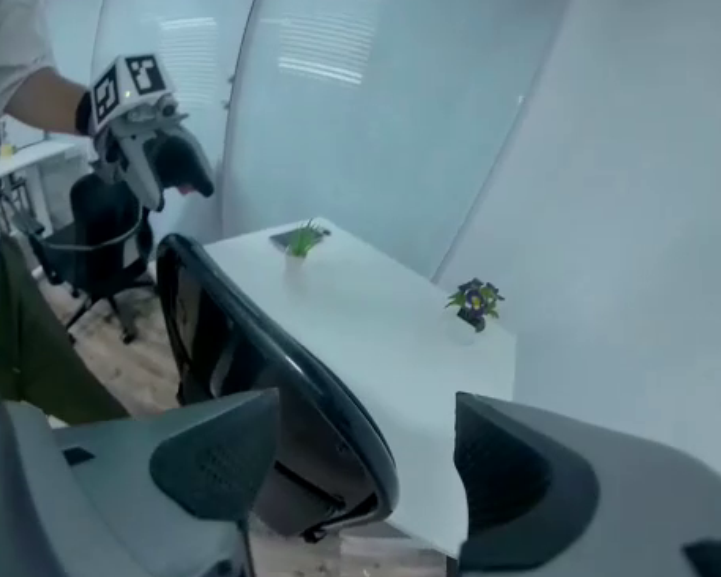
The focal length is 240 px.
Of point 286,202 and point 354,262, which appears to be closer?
point 354,262

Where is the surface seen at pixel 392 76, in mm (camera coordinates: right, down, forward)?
(108, -755, 668)

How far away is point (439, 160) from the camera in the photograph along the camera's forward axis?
0.826 metres

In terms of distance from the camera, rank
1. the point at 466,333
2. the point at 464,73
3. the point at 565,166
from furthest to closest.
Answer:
the point at 565,166 → the point at 464,73 → the point at 466,333

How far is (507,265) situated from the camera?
3.179 ft

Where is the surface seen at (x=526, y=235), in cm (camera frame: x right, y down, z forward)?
(71.7, -22.5, 88.8)

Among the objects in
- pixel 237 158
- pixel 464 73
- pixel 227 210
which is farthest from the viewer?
pixel 227 210

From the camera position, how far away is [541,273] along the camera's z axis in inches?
30.40

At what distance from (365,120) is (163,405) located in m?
1.423

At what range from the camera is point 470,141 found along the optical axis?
0.763 meters

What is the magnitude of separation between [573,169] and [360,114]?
0.856 m

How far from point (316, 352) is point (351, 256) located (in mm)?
351

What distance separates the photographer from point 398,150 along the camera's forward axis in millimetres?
827

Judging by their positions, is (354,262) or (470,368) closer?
(470,368)

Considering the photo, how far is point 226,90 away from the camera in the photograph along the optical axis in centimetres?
72.9

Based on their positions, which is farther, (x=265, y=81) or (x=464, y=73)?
(x=265, y=81)

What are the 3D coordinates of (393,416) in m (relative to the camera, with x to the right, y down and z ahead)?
(0.051, 0.204, 0.351)

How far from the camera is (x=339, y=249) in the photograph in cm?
69.7

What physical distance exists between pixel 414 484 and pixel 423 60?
113.6 cm

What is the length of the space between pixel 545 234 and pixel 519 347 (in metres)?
0.461

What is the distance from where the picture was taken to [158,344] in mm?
972

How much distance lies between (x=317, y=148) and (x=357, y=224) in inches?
14.22

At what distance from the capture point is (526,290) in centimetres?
83.2
